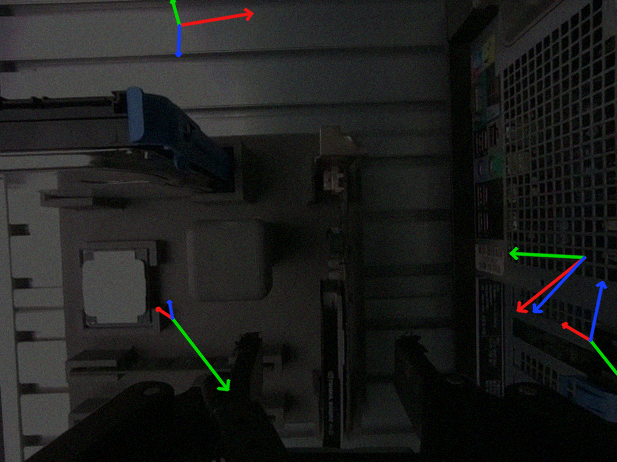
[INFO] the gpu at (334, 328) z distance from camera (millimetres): 197
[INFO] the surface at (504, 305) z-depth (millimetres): 261
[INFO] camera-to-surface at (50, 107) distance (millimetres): 121
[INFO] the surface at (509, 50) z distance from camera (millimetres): 208
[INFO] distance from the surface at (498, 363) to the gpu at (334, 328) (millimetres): 141
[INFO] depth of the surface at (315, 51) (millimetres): 271
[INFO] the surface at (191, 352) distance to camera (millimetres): 273
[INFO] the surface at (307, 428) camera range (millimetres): 280
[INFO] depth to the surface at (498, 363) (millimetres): 261
